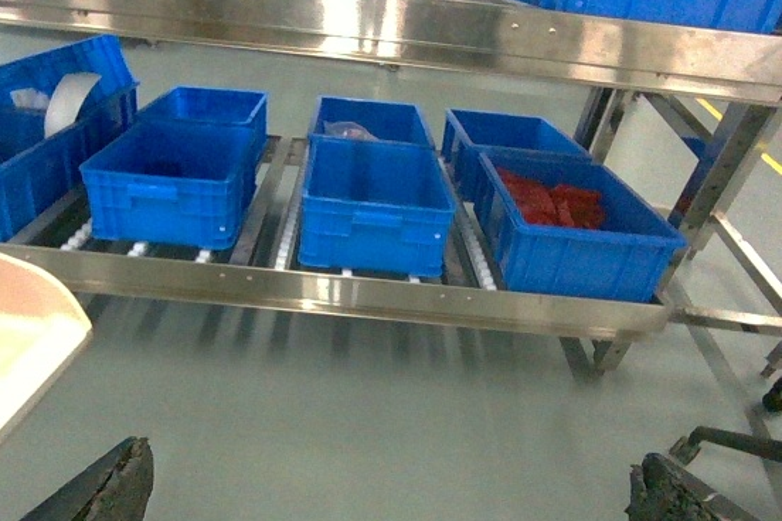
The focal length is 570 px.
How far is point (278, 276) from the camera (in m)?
1.207
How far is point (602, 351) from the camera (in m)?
1.592
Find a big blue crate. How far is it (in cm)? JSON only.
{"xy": [616, 262], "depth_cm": 116.6}
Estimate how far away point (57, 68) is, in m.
1.537
